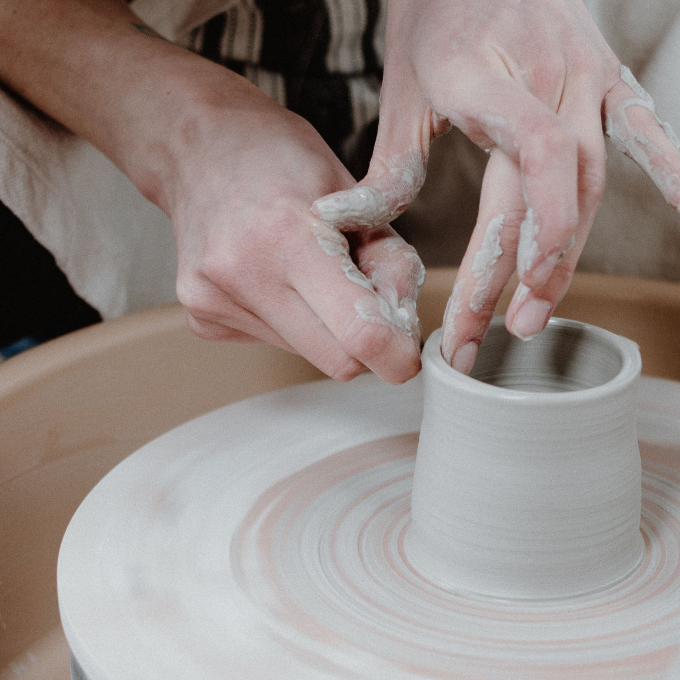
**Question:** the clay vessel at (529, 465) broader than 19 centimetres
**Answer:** no

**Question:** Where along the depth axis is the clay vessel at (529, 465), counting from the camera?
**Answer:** around 17.7 inches

